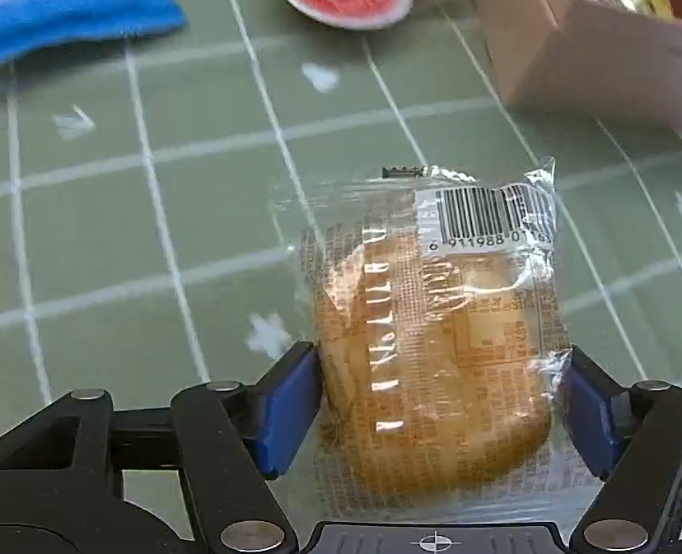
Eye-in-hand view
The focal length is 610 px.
nearer the camera, point (231,99) or point (208,530):
point (208,530)
point (437,58) rearward offset from point (524,384) (centimeters):
13.7
depth reading for point (262,343) (centimeters):
19.3
viewer distance to point (572,180) (centimeters):
24.4
point (189,289) range from camera (centimeters):
19.5
